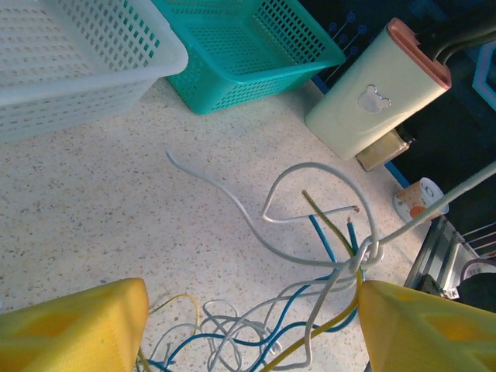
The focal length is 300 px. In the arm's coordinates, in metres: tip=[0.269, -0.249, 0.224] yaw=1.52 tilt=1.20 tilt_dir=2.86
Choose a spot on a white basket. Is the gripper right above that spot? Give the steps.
White basket: pixel (77, 70)
Spot straight below the gripper: (117, 368)
Gap right in the image ≈ -0.130 m
Gap up in the image ≈ 0.298 m
Image right, in the arm's axes = (cos(yaw), sin(yaw)) = (cos(1.52), sin(1.52)) = (0.051, 0.999)
Image up, in the arm's axes = (-sin(yaw), cos(yaw)) = (-0.999, 0.051)
Move = gap right × image right + gap up × image up = -0.130 × (0.051, 0.999) + 0.298 × (-0.999, 0.051) = (-0.304, -0.115) m
New position = tip + move = (0.269, -0.249) + (-0.304, -0.115) = (-0.035, -0.364) m
Length of the move = √((-0.304)² + (-0.115)²) = 0.325 m
Lined up (within 0.02 m)? 0.325 ≥ 0.02, so no
